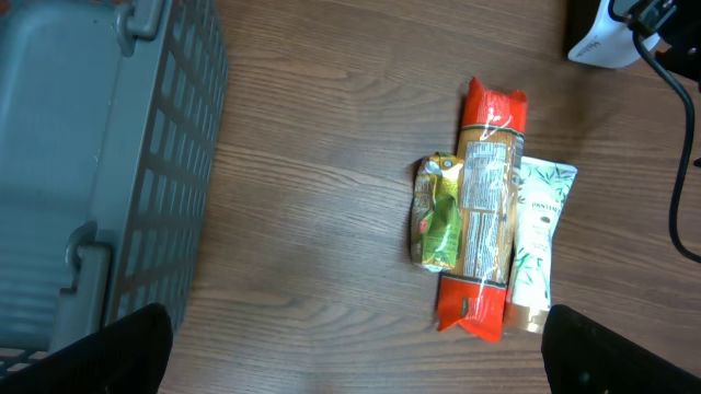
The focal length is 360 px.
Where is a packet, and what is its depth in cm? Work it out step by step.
Position in the image: (436, 220)
Opposite edges: (435, 271), (437, 153)
Size in pixels = √((437 − 435)² + (271 − 153)²) = 118 px
Physical size ≈ 12.9 cm
Distance from the camera = focal length × physical size / size in pixels = 360 × 12.9 / 118 = 39.4 cm
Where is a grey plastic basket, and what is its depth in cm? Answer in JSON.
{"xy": [79, 114], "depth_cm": 40.4}
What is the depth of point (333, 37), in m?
0.450
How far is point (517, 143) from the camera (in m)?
0.423
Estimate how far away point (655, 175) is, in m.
0.479
